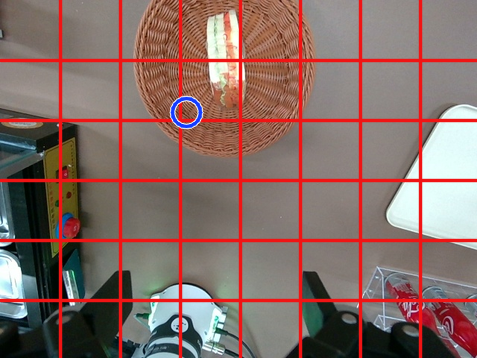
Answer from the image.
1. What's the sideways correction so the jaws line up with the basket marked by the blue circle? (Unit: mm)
86 millimetres to the left, approximately.
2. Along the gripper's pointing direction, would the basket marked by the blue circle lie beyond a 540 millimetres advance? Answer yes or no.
no
